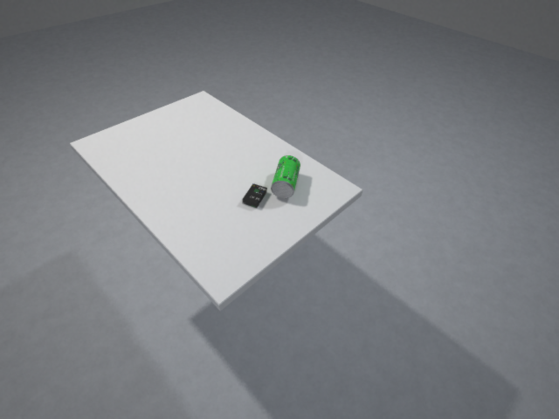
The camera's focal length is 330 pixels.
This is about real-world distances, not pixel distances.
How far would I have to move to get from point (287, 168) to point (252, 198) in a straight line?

13.1 cm

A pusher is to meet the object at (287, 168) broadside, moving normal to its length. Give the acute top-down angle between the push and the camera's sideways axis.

9 deg

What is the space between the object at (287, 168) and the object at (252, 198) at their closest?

1.6 cm

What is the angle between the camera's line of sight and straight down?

43 deg

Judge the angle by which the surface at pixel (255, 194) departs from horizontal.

1 deg

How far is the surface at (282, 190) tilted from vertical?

0 deg

